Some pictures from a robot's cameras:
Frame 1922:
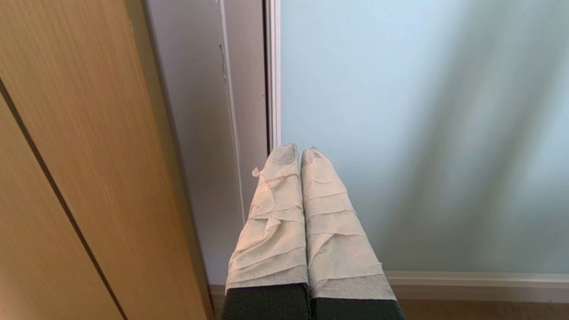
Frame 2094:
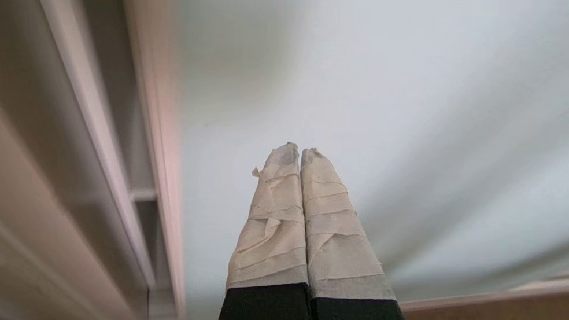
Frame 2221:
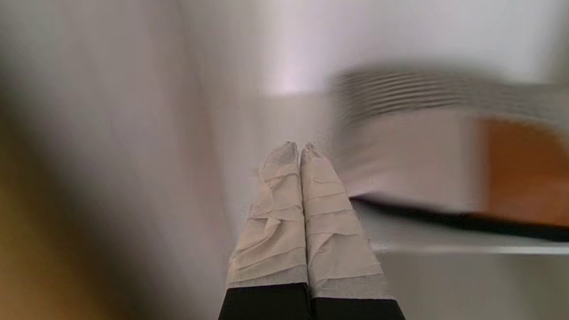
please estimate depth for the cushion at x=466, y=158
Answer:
I'd estimate 61.4 centimeters.
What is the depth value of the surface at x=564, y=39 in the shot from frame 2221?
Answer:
Around 86.1 centimeters.
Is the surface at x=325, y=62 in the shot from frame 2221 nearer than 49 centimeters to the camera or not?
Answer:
nope
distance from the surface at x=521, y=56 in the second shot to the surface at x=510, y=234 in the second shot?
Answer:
Roughly 40.6 centimeters in a straight line.
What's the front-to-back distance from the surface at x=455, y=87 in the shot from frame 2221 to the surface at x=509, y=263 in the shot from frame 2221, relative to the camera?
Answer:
Something like 20.2 centimeters.
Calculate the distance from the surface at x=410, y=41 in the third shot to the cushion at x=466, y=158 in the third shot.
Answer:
They're about 36.0 centimeters apart.
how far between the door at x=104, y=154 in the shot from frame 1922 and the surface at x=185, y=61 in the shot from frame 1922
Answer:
Close to 16.1 centimeters.
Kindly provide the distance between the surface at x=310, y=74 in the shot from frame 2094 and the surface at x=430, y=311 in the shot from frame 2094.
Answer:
Approximately 104.8 centimeters.
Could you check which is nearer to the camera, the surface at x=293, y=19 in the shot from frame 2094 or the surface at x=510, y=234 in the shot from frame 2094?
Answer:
Closer: the surface at x=293, y=19 in the shot from frame 2094
